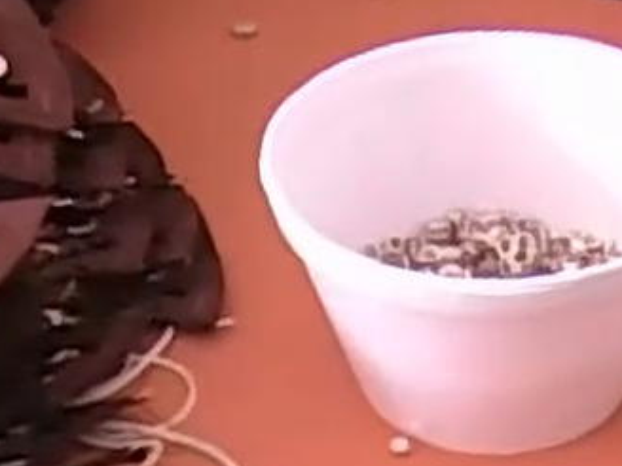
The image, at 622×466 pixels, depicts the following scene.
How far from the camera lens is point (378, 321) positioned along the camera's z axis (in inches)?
15.22

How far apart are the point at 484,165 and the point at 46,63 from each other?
15.5 centimetres

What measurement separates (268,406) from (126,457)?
0.050m

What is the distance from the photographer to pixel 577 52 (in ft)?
1.448

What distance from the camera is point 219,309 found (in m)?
0.467

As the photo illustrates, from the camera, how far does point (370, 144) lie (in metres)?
0.457

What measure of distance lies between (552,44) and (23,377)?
192mm

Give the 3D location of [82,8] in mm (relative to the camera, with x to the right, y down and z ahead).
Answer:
(-105, -103, 668)

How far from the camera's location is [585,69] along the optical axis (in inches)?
17.37

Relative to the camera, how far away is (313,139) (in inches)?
17.89

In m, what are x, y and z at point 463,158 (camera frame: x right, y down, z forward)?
(0.050, -0.024, 0.458)

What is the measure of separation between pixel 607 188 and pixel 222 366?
136mm

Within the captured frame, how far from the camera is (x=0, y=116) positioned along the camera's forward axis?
1.571ft

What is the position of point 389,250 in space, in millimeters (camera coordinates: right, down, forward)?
(25, 6, 454)

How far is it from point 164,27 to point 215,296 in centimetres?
23.2

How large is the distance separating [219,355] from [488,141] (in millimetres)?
111

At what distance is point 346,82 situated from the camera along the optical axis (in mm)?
449

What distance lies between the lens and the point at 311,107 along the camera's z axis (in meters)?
0.451
